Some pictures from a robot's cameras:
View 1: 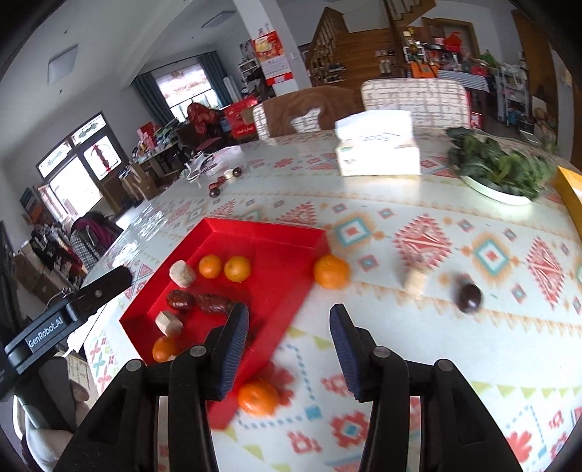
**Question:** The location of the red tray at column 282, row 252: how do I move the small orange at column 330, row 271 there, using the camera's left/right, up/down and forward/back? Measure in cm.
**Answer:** left 4.9; up 1.7; forward 7.7

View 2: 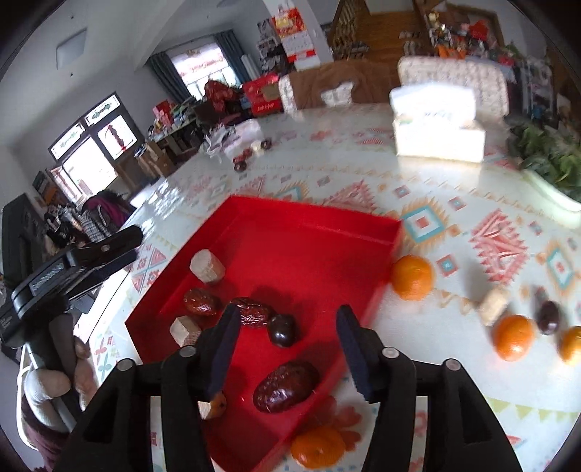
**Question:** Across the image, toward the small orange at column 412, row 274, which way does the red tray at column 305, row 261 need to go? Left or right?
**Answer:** right

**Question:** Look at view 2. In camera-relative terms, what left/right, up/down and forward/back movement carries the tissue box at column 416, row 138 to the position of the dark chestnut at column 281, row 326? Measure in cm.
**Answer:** left 18.6; down 21.6; back 8.4

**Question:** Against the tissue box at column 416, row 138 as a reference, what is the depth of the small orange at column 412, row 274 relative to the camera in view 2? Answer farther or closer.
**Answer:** closer

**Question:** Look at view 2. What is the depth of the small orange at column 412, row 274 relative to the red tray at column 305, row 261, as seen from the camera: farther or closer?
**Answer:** closer

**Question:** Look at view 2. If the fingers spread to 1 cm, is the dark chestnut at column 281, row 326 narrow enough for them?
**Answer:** no

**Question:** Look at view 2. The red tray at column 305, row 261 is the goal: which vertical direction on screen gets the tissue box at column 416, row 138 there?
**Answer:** down

